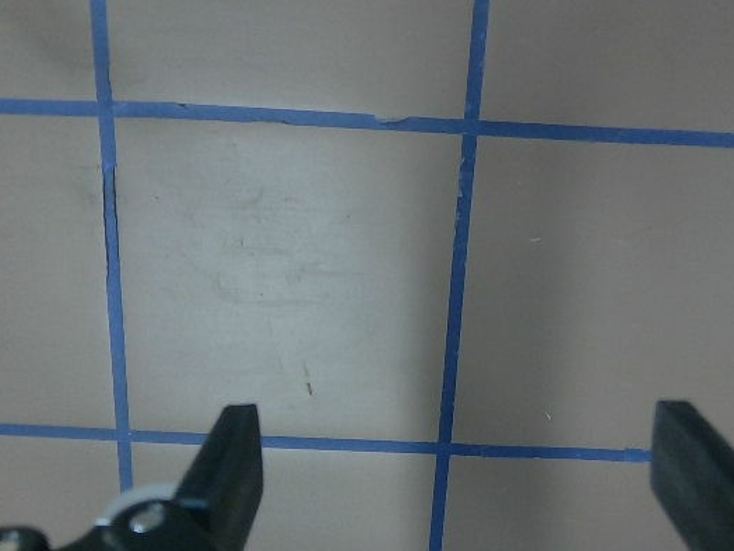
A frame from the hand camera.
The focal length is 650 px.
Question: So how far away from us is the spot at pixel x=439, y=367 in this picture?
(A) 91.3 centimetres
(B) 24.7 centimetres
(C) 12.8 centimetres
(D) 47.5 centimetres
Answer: (D) 47.5 centimetres

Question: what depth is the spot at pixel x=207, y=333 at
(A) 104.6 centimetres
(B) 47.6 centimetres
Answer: (B) 47.6 centimetres

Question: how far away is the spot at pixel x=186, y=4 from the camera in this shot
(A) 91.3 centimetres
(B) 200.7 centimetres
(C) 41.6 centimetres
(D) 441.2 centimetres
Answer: (C) 41.6 centimetres

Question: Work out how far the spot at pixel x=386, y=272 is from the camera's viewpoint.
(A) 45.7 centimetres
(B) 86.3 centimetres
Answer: (A) 45.7 centimetres

